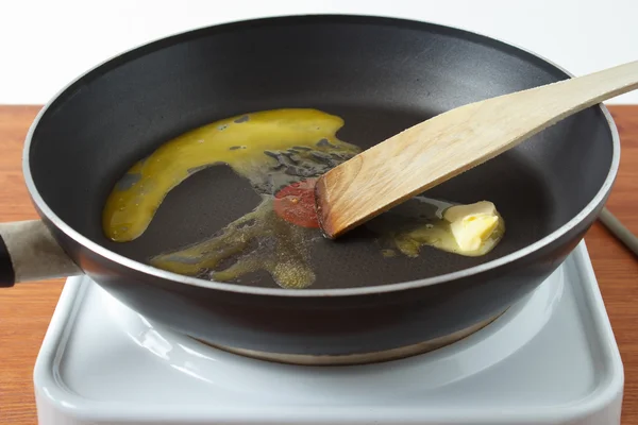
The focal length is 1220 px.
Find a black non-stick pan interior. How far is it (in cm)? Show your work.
Pixel: (332, 84)
Endpoints: (38, 126), (608, 135)
Size in pixels = √((608 − 38)² + (135 − 126)²) = 570 px
True size ≈ 30.8 cm
Distance from the camera = focal length × true size / size in pixels = 1220 × 30.8 / 570 = 65.9 cm
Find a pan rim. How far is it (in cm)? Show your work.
Pixel: (307, 293)
Endpoints: (22, 162), (614, 179)
Size in pixels = √((614 − 22)² + (179 − 162)²) = 592 px
True size ≈ 23.7 cm
Distance from the camera = focal length × true size / size in pixels = 1220 × 23.7 / 592 = 48.8 cm
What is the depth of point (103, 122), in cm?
64.1
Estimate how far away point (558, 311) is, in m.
0.555
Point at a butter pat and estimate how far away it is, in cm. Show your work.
Pixel: (472, 223)
Endpoints: (452, 233), (497, 211)
Size in pixels = √((497 − 452)² + (233 − 211)²) = 50 px
True size ≈ 2.3 cm
Distance from the camera = focal length × true size / size in pixels = 1220 × 2.3 / 50 = 56.1 cm
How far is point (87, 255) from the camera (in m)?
0.491
